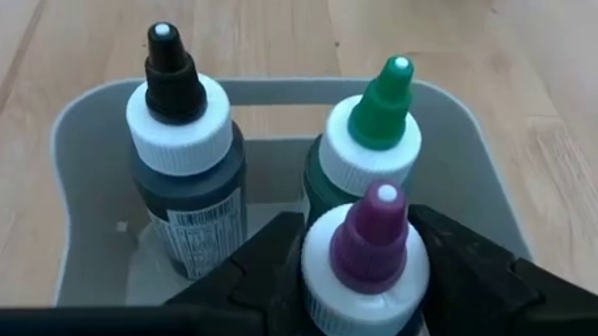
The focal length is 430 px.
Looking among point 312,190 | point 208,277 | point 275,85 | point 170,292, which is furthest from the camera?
point 170,292

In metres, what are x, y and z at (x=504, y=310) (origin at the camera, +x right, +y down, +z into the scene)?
(0.030, 0.021, 0.061)

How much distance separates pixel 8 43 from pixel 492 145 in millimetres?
291

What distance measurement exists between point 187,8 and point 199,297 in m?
0.26

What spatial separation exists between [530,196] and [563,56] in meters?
0.13

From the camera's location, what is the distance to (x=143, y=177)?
0.12 metres

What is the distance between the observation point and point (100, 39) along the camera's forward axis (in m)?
0.26

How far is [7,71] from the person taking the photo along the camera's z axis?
0.792 feet

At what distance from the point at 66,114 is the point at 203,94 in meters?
0.05

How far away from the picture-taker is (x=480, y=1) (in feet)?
1.06

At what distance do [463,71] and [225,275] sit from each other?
254 mm

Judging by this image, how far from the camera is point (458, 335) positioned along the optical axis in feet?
0.26

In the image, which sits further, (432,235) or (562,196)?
(562,196)

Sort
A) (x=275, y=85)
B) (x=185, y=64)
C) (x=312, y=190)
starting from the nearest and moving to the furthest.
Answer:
1. (x=185, y=64)
2. (x=312, y=190)
3. (x=275, y=85)

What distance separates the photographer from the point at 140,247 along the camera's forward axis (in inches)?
7.54

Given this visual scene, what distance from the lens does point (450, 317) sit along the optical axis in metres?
0.08

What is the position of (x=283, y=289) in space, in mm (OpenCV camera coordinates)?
(-3, 20, 73)

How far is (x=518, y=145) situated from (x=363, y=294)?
0.20 m

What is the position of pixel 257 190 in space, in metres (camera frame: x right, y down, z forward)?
(-0.019, 0.010, 0.195)

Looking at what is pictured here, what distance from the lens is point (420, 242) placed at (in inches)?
3.59

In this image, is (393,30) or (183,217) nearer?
(183,217)

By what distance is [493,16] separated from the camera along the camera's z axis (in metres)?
0.31

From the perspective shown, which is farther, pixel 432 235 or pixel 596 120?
pixel 596 120
